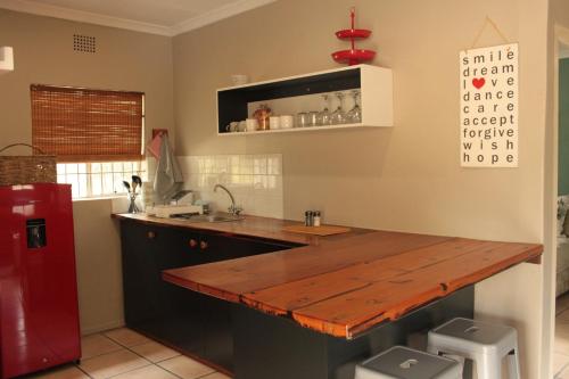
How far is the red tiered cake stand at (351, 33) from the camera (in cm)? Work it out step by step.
Edges: (353, 8), (353, 65)
True size ≈ 34.3 cm
Size in pixels = 65 − 8 = 57 px
Focal length ≈ 530 px
Distance = focal length × true size ÷ size in pixels = 530 × 34.3 ÷ 57 = 318.9 cm
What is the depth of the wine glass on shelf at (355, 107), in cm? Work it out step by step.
Edges: (354, 90), (354, 123)
True size ≈ 20.0 cm
Size in pixels = 123 − 90 = 33 px
Distance = focal length × true size ÷ size in pixels = 530 × 20.0 ÷ 33 = 321.2 cm
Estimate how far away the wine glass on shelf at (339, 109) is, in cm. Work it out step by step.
Edges: (338, 92), (338, 124)
True size ≈ 19.8 cm
Size in pixels = 124 − 92 = 32 px
Distance = focal length × true size ÷ size in pixels = 530 × 19.8 ÷ 32 = 327.9 cm
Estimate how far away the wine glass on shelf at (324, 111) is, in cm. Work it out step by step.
Edges: (324, 94), (324, 125)
True size ≈ 20.2 cm
Size in pixels = 125 − 94 = 31 px
Distance = focal length × true size ÷ size in pixels = 530 × 20.2 ÷ 31 = 345.4 cm
